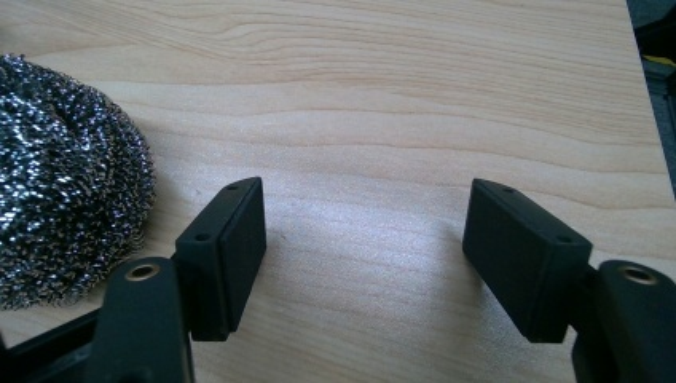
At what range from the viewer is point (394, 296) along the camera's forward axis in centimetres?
10.0

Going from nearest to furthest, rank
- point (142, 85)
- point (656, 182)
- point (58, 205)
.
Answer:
point (58, 205), point (656, 182), point (142, 85)

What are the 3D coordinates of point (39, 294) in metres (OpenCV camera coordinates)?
(-0.068, 0.024, 0.079)

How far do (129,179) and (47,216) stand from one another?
0.073ft

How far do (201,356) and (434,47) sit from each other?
145mm

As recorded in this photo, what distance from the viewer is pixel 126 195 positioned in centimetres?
8.9

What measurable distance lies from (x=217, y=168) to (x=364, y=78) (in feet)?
0.22

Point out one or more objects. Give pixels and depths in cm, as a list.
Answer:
- scourer (64,168): 7.4 cm

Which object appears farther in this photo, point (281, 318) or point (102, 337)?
point (281, 318)

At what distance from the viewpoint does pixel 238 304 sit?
7.3cm

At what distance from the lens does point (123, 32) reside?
0.15m

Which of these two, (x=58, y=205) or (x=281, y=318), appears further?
(x=281, y=318)

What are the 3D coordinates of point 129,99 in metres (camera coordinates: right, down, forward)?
(-0.081, -0.036, 0.135)

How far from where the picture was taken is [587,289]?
62 mm

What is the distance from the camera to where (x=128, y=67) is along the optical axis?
143 millimetres

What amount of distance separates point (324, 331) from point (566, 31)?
167mm

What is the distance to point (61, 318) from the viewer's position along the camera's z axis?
9.6 cm

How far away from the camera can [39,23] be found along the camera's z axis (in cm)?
15.7
